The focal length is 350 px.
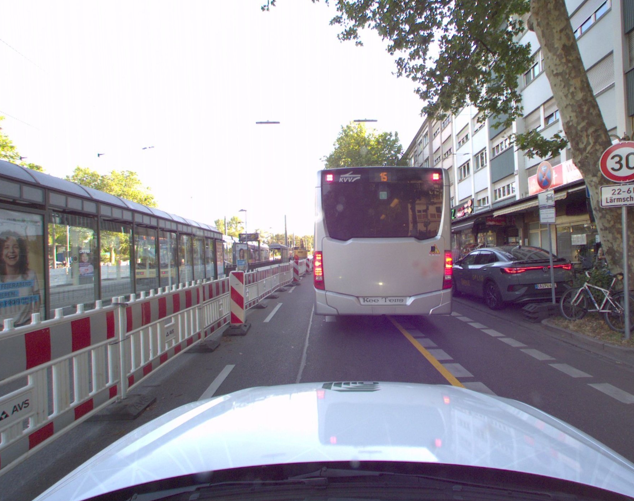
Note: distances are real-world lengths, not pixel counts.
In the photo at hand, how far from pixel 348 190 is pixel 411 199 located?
1.13 meters

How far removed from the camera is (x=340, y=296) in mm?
6180

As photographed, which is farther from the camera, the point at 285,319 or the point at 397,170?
the point at 285,319

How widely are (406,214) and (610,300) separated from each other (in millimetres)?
3550

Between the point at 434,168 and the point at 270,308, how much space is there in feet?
19.3

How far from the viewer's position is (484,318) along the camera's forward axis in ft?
24.8

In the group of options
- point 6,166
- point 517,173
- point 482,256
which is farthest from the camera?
point 517,173

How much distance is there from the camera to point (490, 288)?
861 centimetres

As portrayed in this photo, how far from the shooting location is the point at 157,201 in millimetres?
64215

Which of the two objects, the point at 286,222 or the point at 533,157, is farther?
the point at 286,222

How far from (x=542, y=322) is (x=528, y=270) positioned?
1.66 m

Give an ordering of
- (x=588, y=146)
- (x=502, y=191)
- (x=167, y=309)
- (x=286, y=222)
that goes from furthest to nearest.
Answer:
(x=286, y=222) > (x=502, y=191) > (x=588, y=146) > (x=167, y=309)

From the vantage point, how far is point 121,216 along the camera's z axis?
27.7ft

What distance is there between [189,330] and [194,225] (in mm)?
9156

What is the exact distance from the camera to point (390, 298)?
6.13 metres

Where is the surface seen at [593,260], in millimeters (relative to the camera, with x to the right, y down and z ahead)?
(5292, 179, 6186)

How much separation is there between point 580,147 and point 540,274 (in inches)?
126

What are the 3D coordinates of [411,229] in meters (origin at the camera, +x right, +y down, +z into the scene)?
(1.70, -0.38, 6.05)

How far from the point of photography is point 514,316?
24.5 feet

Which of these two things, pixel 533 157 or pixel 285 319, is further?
pixel 285 319

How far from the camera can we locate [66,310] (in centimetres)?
298

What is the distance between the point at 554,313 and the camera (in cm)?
683

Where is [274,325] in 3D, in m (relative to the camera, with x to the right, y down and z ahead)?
(-0.86, 1.54, 7.34)
